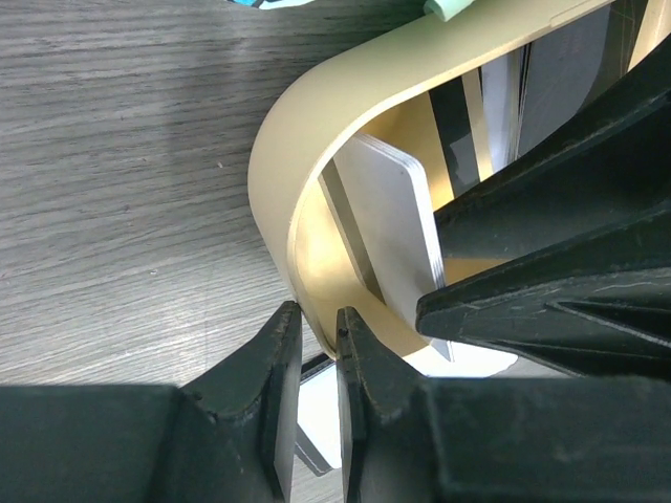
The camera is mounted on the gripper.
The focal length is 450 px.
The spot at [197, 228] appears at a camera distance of 146 mm.
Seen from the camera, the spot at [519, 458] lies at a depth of 31 mm.
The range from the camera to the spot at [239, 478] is 57 mm.
